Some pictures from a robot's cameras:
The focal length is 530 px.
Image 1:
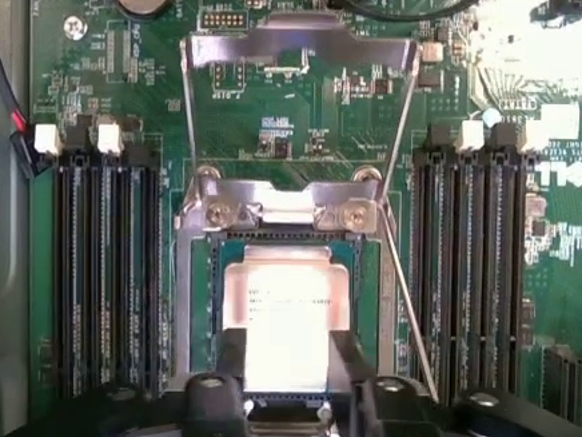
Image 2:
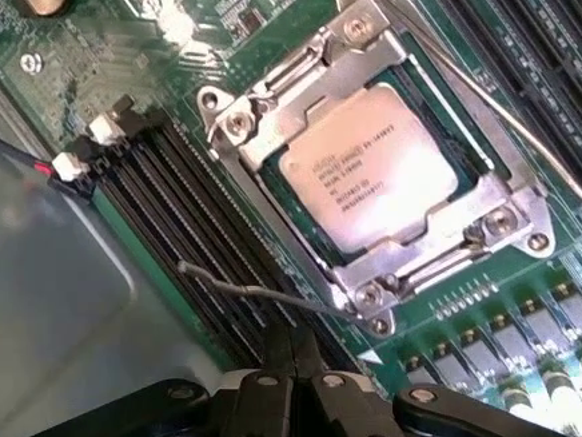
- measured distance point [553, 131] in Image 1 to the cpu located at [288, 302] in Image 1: 10.9 cm
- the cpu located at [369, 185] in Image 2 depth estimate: 16.1 cm
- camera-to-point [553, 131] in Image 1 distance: 18.8 cm
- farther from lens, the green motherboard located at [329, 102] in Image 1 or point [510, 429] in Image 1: The green motherboard located at [329, 102] in Image 1
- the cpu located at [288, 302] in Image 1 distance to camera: 17.9 cm
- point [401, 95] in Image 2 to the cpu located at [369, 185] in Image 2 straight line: 2.8 cm
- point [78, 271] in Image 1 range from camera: 17.8 cm
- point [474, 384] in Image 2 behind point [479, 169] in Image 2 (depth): 2.5 cm
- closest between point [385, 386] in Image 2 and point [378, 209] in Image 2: Point [378, 209] in Image 2
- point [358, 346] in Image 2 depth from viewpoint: 18.7 cm
